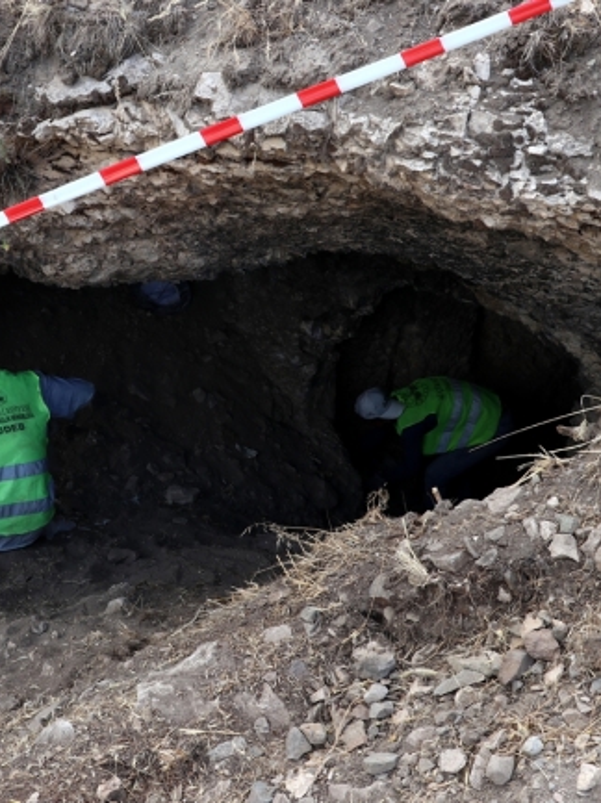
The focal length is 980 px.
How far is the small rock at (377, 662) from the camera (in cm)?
295.5
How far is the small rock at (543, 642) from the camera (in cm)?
276.0
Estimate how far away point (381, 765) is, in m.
2.69
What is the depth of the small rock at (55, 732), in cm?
310.9
